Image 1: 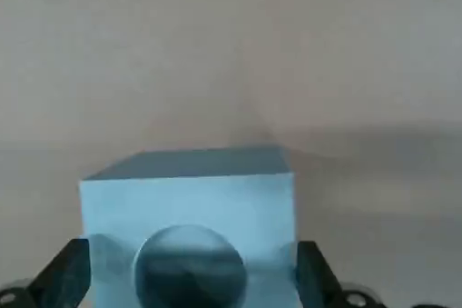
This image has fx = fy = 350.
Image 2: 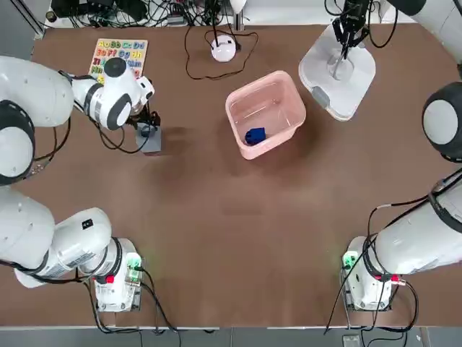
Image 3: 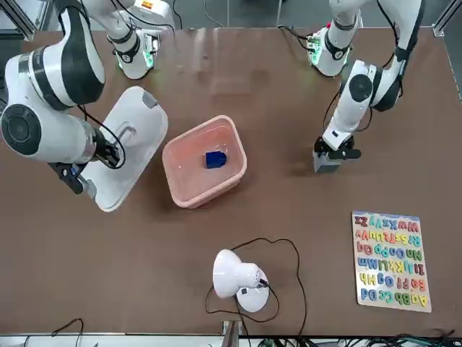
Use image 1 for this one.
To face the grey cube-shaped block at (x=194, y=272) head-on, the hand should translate 0.0 centimetres left and 1.3 centimetres down.
